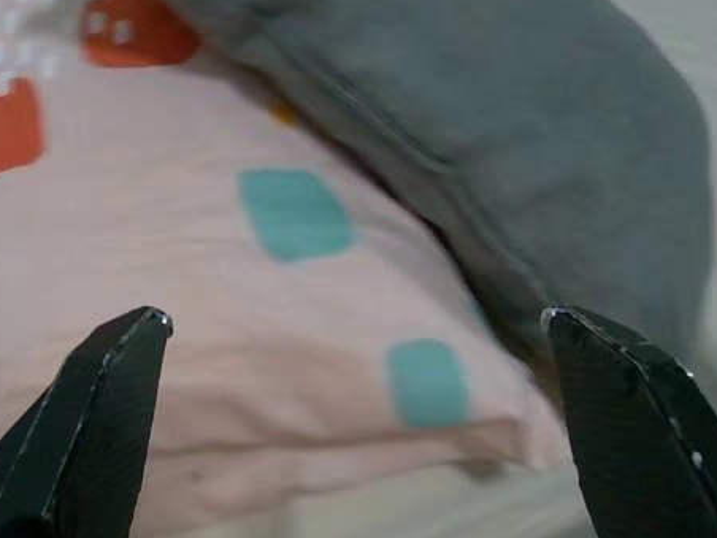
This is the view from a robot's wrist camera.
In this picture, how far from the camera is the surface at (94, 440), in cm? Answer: Approx. 7.6 centimetres
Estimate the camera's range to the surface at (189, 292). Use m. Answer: Approx. 0.275 metres
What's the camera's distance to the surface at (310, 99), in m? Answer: Approx. 0.300 metres
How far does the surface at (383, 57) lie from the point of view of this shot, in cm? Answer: Approx. 28.1 centimetres
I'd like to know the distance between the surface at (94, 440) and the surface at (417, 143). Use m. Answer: Approx. 0.238 metres
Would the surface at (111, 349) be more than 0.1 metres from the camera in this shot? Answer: No
